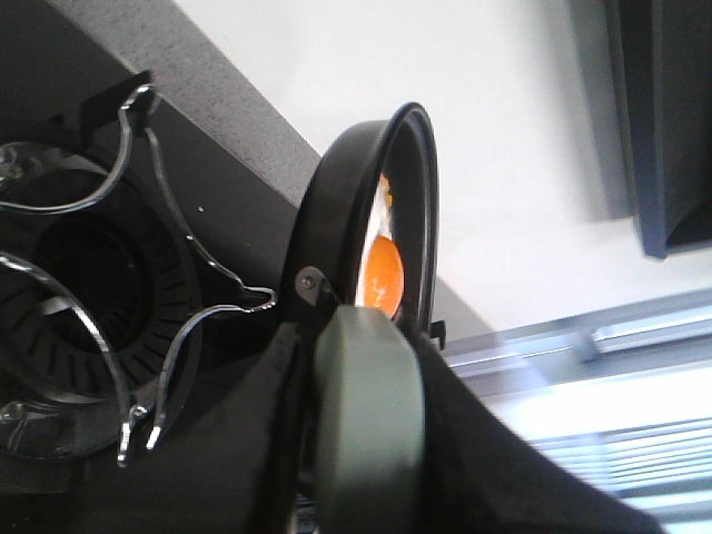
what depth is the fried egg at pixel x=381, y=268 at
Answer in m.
roughly 0.245 meters

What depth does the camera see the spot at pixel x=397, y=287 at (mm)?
roughly 257 millimeters

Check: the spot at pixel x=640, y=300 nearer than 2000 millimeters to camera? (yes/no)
yes

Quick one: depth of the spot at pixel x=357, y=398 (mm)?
roughly 89 millimeters

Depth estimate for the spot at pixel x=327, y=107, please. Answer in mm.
roughly 548 millimeters

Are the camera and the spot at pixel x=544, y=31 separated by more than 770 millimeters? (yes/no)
no

